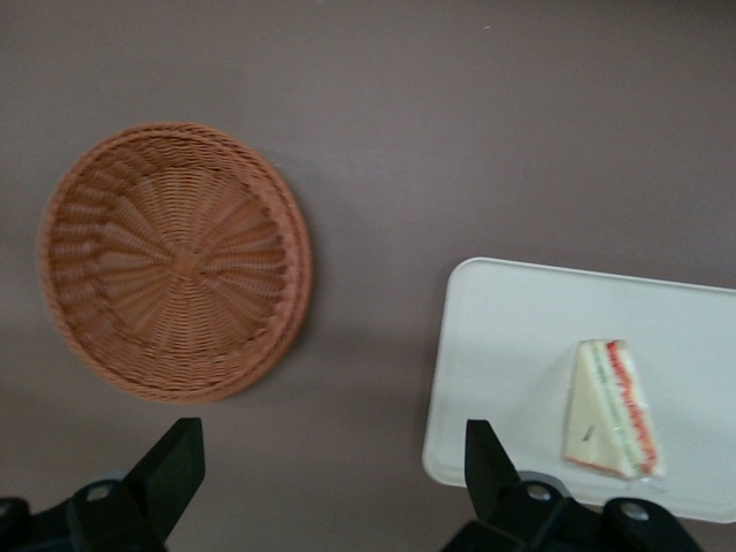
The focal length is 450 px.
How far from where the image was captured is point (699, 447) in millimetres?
505

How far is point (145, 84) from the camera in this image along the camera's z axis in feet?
1.634

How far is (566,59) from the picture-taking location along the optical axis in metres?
0.477

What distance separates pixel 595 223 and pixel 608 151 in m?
0.079

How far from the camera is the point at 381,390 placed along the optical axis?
51.7 cm

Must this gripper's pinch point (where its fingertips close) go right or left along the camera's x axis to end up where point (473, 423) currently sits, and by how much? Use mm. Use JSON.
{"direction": "right", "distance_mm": 45}

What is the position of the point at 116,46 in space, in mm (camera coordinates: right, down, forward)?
(-285, -264, 496)

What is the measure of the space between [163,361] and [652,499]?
0.583m

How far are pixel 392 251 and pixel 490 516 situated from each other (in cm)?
41.7

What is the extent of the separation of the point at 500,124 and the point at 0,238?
59.0 centimetres

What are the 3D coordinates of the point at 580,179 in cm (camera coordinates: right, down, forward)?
(22.9, -11.2, 48.7)

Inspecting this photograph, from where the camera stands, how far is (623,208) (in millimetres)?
487

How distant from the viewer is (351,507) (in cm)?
53.0

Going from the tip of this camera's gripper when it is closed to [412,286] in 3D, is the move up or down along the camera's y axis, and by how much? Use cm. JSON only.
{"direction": "up", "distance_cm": 4.7}

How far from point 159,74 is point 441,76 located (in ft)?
1.030

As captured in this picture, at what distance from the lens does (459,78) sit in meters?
0.483

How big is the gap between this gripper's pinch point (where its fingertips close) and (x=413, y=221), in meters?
0.361

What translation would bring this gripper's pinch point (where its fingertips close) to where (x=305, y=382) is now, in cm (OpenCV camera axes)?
(-6.5, 6.4, 35.6)

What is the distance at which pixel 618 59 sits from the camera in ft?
1.557

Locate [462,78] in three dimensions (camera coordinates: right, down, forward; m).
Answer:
(0.100, -0.221, 0.483)

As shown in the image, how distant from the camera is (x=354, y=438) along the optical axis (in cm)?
52.3

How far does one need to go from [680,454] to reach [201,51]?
2.319ft
